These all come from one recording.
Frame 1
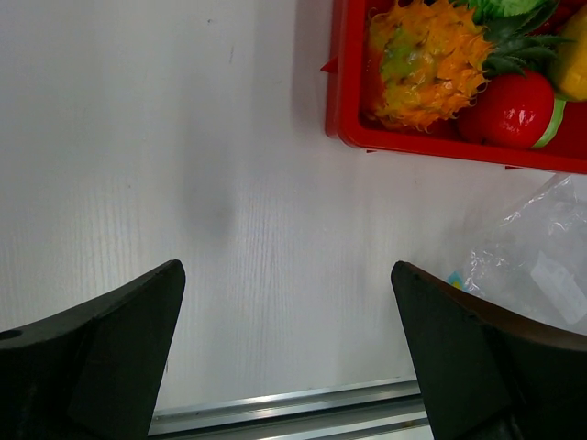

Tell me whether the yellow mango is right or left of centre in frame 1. Right
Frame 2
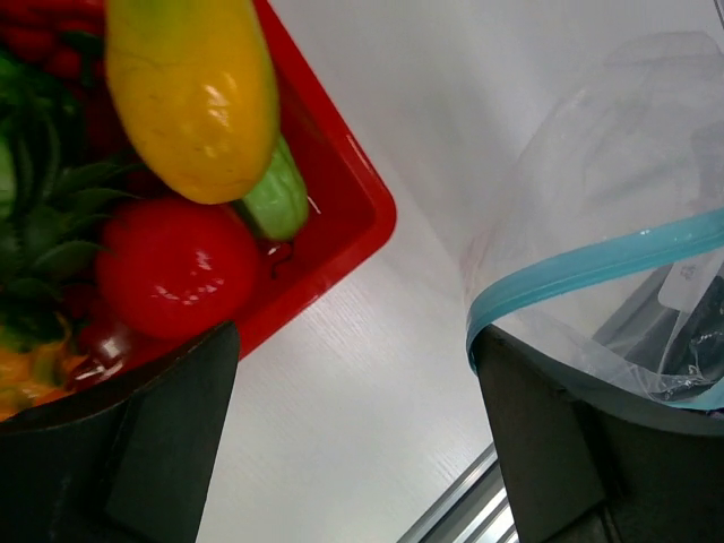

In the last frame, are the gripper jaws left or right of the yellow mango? Right
